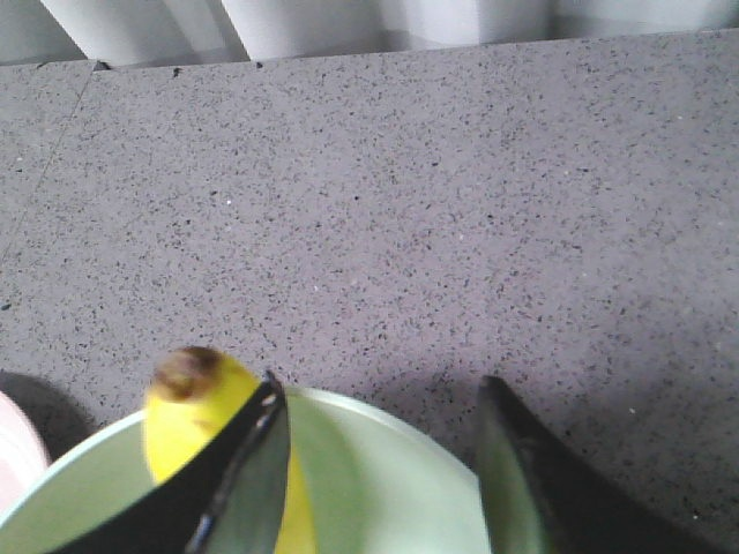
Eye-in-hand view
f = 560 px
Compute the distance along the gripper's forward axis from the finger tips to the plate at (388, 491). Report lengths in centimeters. Approx. 5.4 cm.
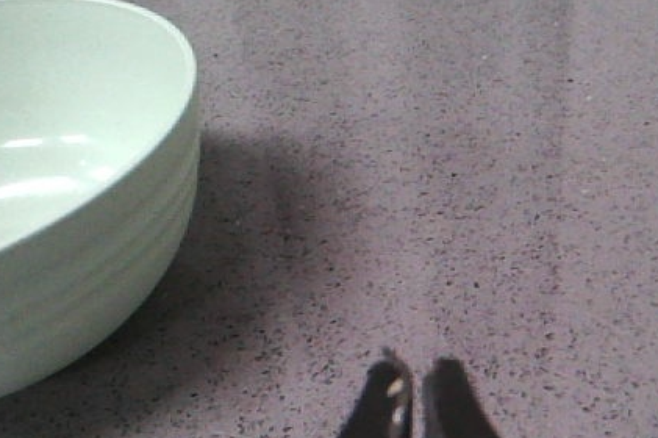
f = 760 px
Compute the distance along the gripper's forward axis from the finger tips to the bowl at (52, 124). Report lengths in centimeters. Approx. 25.3 cm.
